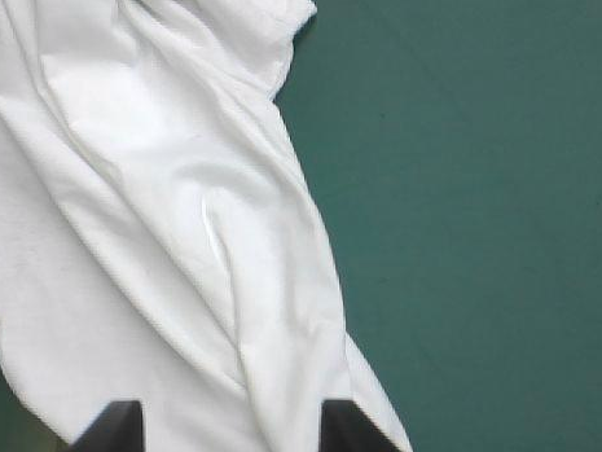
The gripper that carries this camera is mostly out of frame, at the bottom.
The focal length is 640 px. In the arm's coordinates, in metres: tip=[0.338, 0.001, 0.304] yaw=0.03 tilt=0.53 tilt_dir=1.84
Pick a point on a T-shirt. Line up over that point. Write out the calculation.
T-shirt: pixel (168, 231)
Spot straight below the gripper: (289, 399)
Offset right in the image ≈ -0.059 m
Offset up in the image ≈ 0.089 m
Image right, in the arm's axes = (cos(yaw), sin(yaw)) = (cos(0.03), sin(0.03)) = (1.000, 0.030)
Image up, in the arm's axes = (-sin(yaw), cos(yaw)) = (-0.030, 1.000)
Move = offset right × image right + offset up × image up = -0.059 × (1.000, 0.030) + 0.089 × (-0.030, 1.000) = (-0.062, 0.087) m
New position = tip + move = (0.338, 0.001) + (-0.062, 0.087) = (0.276, 0.088) m
Length of the move = √((-0.062)² + 0.087²) = 0.107 m
Lined up before the move (within 0.02 m)? 0.107 ≥ 0.02, so no
